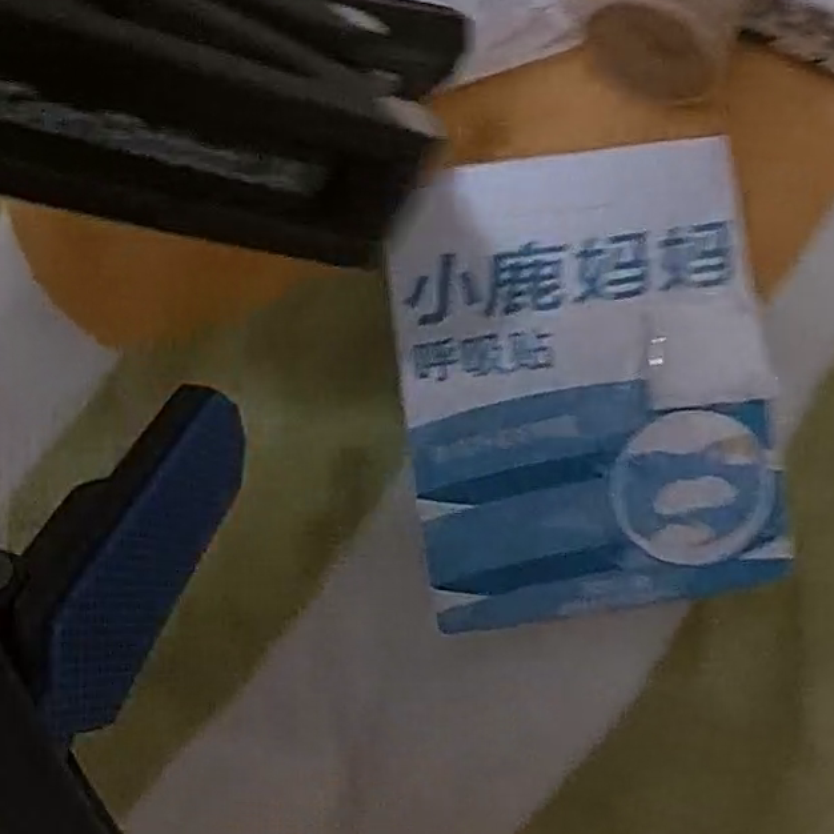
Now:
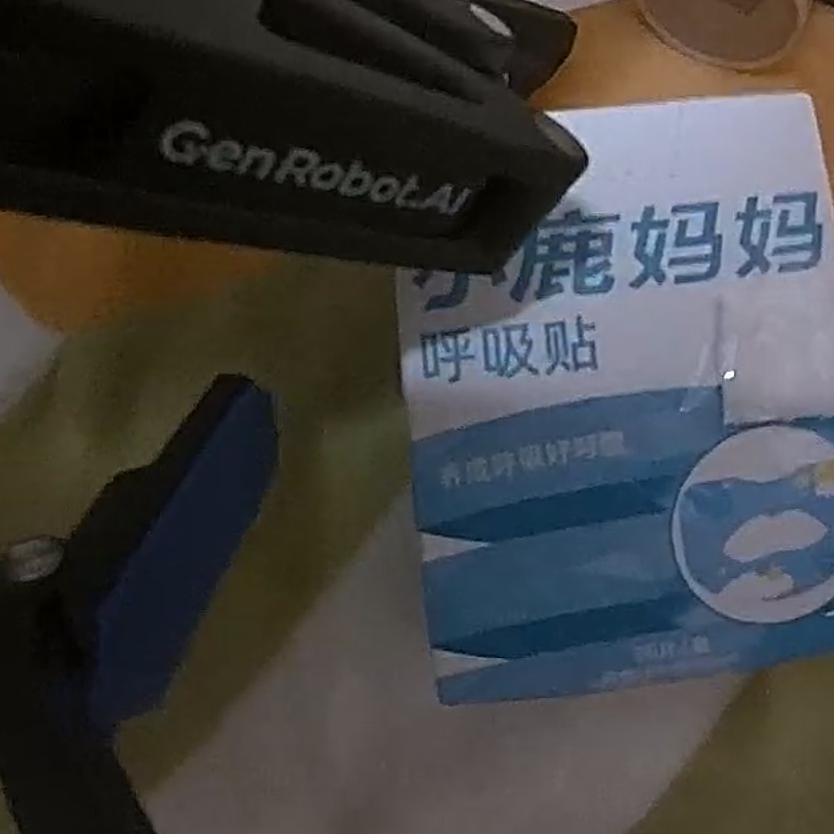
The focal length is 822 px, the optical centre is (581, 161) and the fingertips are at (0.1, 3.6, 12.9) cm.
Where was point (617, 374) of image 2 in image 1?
[567, 372]
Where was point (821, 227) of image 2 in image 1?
[730, 249]
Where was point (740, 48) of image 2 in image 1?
[675, 89]
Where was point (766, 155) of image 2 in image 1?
[685, 191]
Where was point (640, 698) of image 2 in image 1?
[602, 626]
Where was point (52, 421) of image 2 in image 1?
[115, 426]
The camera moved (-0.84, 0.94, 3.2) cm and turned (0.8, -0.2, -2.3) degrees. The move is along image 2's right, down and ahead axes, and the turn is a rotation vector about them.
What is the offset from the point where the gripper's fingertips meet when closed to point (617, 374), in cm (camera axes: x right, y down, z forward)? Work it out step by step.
In image 1: (567, 372)
Lens distortion: small
Corrected for the turn = (567, 372) rotated by (-0.8, 0.2, 2.3) degrees = (561, 384)
Parallax in x = 561 - 617 = -56 px
Pixels from centre = 561 - 581 = -20 px
Depth = (focal length * move right - pixels from centre * move ahead) / parallax = (822 * (-0.84) - (-20) * 3.2) / (-56) = (-690.48 - (-64)) / (-56) = -626.48 / (-56) = 11.2 cm
Right of the camera = (x - centre x) * depth / focal length = (617 - 581) * 11.2 / 822 = 0.5 cm
Down from the camera = (y - centre y) * depth / focal length = (374 - 161) * 11.2 / 822 = 2.9 cm
From the fingertips = (right, down, depth) - fingertips = (0.5, 2.9, 11.2) - (0.1, 3.6, 12.9) = (0.4, -0.7, -1.7) cm
Between the fingers? maybe
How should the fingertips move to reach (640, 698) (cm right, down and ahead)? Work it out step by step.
In image 1: (602, 626)
Lens distortion: too large to triangulate
Depth by eye ≈ 10.9 cm
Right of the camera ≈ 0.9 cm
Down from the camera ≈ 8.4 cm
From the fingertips = (right, down, depth) - fingertips = (0.9, 8.4, 10.9) - (0.1, 3.6, 12.9) = (0.8, 4.8, -2.0) cm
Between the fingers? no
